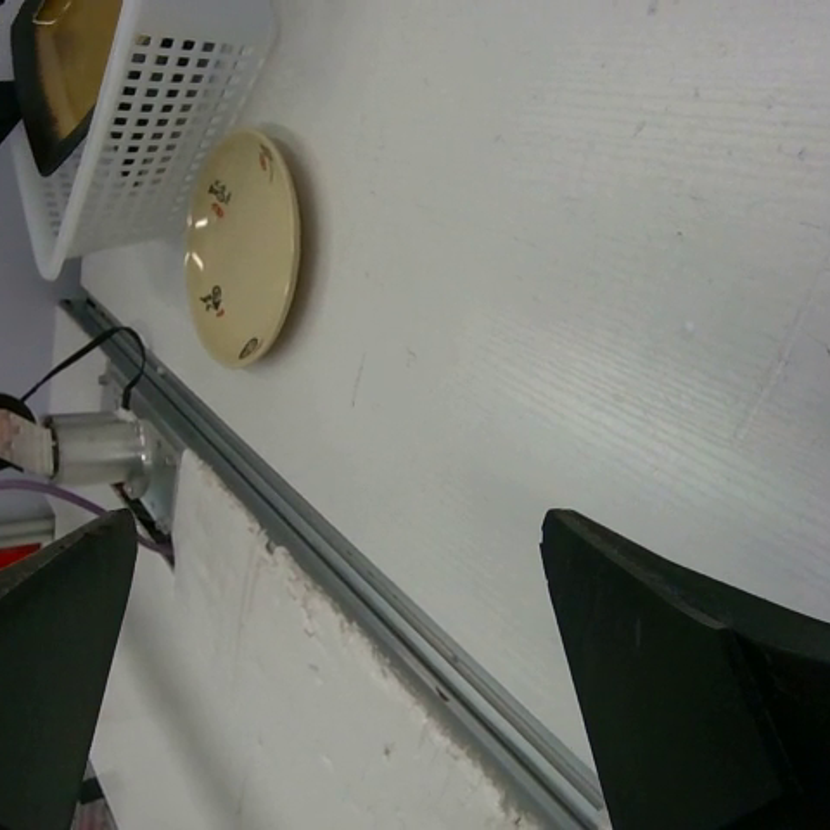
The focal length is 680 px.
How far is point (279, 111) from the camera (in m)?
0.419
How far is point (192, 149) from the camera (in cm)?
45.2
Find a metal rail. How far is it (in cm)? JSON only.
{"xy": [545, 777], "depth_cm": 27.8}
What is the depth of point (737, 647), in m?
0.076
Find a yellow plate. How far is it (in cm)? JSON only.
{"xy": [244, 220], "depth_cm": 45.0}
